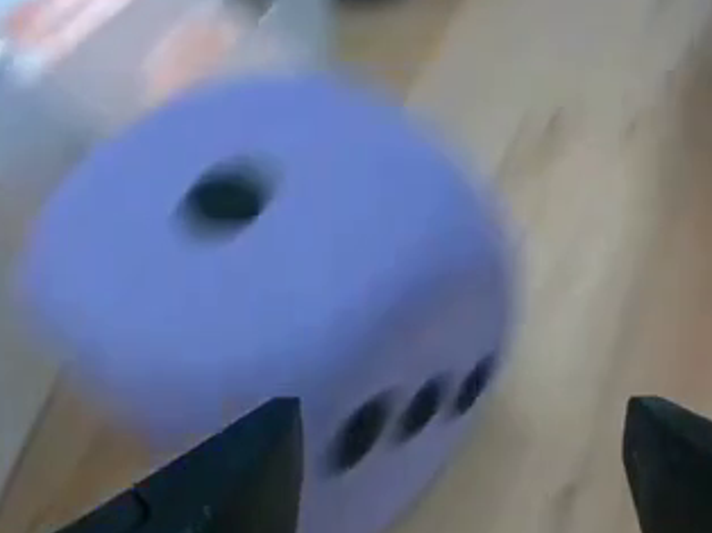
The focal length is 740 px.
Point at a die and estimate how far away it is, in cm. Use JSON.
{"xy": [264, 261], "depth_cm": 12.9}
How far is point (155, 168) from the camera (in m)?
0.143
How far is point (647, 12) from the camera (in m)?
0.283
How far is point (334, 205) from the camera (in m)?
0.134
